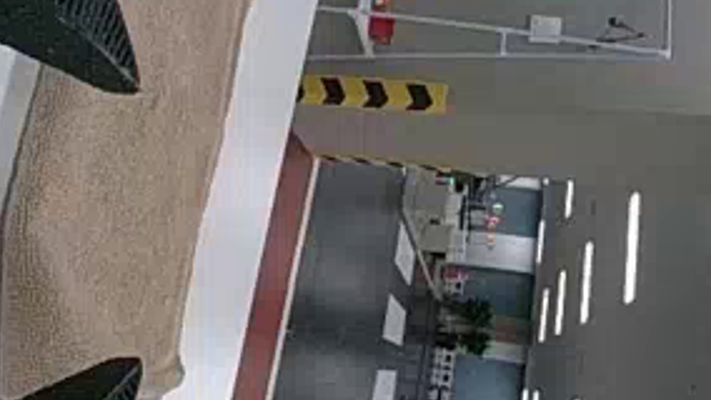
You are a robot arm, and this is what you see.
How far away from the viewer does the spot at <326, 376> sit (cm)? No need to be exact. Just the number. 413
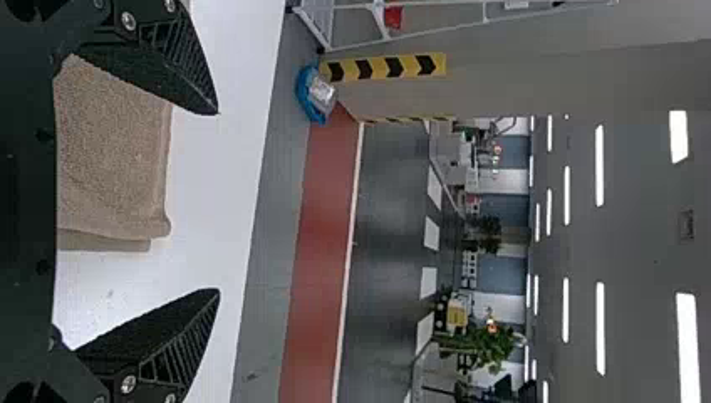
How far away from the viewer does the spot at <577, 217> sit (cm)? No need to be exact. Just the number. 686
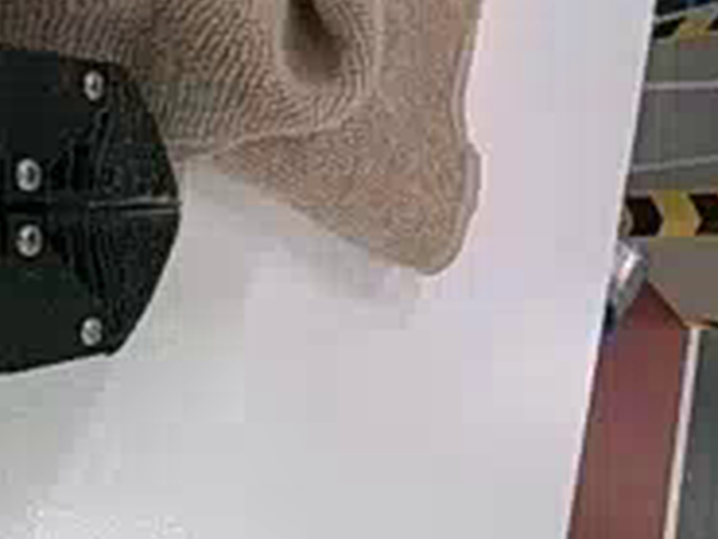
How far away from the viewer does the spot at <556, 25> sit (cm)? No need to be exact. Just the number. 41
